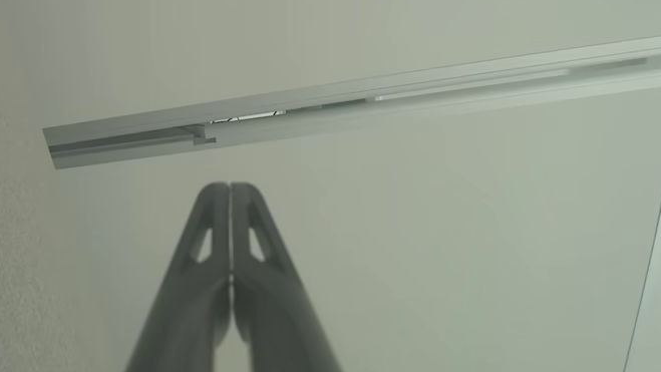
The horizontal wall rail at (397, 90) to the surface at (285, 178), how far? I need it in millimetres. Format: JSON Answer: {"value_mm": 213}
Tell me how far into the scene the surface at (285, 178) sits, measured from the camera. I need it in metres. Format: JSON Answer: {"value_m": 0.769}
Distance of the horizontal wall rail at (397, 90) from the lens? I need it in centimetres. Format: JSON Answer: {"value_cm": 74.3}
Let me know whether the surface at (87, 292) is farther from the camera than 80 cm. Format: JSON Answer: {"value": false}
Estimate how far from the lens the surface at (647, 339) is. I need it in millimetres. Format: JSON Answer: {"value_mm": 1072}
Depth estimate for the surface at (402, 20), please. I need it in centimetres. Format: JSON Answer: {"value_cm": 69.2}
